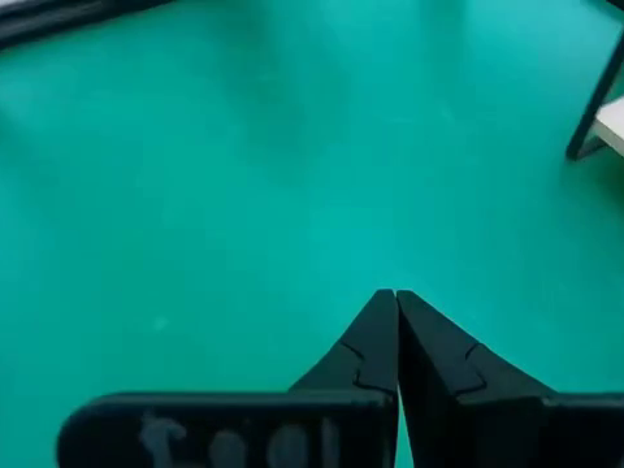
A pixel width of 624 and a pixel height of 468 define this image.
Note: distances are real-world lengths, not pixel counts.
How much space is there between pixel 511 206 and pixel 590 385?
140 millimetres

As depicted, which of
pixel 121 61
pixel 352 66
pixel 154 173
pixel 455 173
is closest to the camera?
pixel 455 173

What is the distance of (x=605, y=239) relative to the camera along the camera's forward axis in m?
0.292

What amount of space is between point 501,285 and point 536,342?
0.044 metres

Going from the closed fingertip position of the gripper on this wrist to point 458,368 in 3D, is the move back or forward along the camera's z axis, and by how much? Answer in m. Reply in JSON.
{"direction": "back", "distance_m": 0.043}

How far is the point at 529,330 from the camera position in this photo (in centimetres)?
26.4

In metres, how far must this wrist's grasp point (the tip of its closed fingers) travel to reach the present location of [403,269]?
0.202

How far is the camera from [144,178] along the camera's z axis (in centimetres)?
39.1

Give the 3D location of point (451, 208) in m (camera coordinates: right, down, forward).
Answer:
(0.111, -0.020, 0.327)

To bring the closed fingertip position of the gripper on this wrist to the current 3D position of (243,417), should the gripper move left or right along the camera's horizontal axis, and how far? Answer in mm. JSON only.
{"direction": "left", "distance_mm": 28}

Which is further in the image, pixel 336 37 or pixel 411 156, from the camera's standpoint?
pixel 336 37

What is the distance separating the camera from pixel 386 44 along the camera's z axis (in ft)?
1.498

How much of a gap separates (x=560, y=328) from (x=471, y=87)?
0.250 meters

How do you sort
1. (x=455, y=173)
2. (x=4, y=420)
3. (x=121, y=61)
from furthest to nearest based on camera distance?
1. (x=121, y=61)
2. (x=455, y=173)
3. (x=4, y=420)

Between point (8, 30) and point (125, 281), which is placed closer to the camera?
point (125, 281)

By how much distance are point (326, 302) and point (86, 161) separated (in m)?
0.272

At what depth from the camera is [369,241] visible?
0.322 meters

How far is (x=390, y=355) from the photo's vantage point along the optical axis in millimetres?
70

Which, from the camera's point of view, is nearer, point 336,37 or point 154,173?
point 154,173

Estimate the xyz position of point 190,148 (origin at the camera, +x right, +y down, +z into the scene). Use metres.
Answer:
(-0.111, -0.079, 0.405)

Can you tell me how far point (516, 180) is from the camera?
0.333 metres

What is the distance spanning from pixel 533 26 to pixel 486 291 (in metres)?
0.337

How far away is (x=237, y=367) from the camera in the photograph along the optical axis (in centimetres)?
28.3

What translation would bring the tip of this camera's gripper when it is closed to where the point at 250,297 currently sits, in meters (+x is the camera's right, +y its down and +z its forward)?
(-0.065, 0.026, 0.203)

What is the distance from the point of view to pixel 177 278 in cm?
32.8

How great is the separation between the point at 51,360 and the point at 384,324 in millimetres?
302

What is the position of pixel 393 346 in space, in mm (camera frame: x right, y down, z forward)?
(14, 20, 73)
